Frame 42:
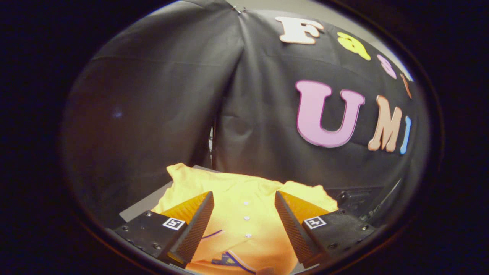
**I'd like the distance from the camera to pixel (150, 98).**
Pixel (150, 98) appears at a camera distance of 30.0 centimeters.

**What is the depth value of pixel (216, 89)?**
The camera sees pixel (216, 89) at a depth of 46.2 centimeters.

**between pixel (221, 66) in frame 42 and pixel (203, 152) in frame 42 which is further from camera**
Of pixel (221, 66) in frame 42 and pixel (203, 152) in frame 42, the one farther from the camera is pixel (203, 152) in frame 42.

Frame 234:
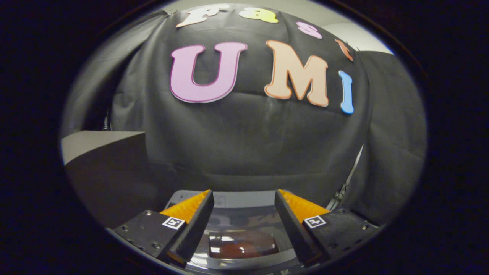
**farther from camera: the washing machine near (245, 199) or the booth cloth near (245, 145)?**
Between the washing machine near (245, 199) and the booth cloth near (245, 145), the object deeper in the scene is the booth cloth.

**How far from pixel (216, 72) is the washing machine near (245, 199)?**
The washing machine near (245, 199) and pixel (216, 72) sit about 48.9 centimeters from each other.

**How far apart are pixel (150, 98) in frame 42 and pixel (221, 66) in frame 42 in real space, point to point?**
A straight line from pixel (150, 98) in frame 42 to pixel (221, 66) in frame 42 would be 31.6 centimeters long.

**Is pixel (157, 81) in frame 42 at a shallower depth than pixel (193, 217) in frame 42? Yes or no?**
No

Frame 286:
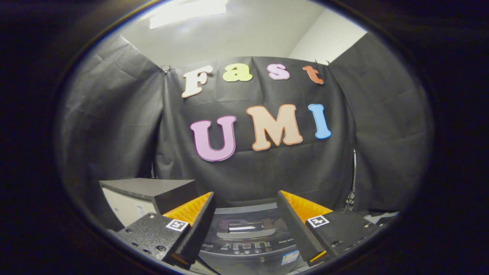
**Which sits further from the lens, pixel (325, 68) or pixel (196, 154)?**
Of pixel (196, 154) and pixel (325, 68), the camera is farther from pixel (325, 68).

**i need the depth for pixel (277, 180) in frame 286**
Looking through the camera, pixel (277, 180) in frame 286 is about 72.2 centimeters away.

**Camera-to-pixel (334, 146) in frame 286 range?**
The distance between the lens and pixel (334, 146) in frame 286 is 76.9 centimeters.

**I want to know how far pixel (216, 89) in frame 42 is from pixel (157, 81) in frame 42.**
Between pixel (216, 89) in frame 42 and pixel (157, 81) in frame 42, the distance is 24.6 centimeters.

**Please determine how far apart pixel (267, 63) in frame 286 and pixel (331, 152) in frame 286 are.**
The segment joining pixel (267, 63) in frame 286 and pixel (331, 152) in frame 286 has a length of 99.4 centimeters.

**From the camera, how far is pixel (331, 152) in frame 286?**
Relative to the camera, pixel (331, 152) in frame 286 sits at a depth of 76.0 centimeters.

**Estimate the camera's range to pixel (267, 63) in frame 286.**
The scene depth at pixel (267, 63) in frame 286 is 87.7 centimeters.

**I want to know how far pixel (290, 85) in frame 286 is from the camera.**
By my estimate, pixel (290, 85) in frame 286 is 83.7 centimeters from the camera.

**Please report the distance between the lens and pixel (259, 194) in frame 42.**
Seen from the camera, pixel (259, 194) in frame 42 lies at a depth of 23.2 centimeters.

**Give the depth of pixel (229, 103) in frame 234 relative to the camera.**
Along the camera's viewing axis, pixel (229, 103) in frame 234 is 41.9 centimeters out.

